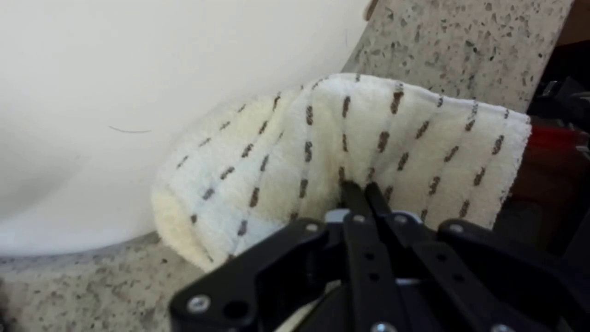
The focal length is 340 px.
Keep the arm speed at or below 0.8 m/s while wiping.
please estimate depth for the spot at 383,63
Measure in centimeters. 17.1
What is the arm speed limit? 0.8 m/s
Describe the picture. A black robotic gripper holds a cream cloth with dark dashed stripes against a smooth white surface, with a speckled grey surface around it.
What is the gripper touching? It is gripping a cream cloth with rows of dark dashes.
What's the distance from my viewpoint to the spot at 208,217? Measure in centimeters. 14.6
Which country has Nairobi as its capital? Kenya
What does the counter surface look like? It is a grey speckled surface, like stone or terrazzo.
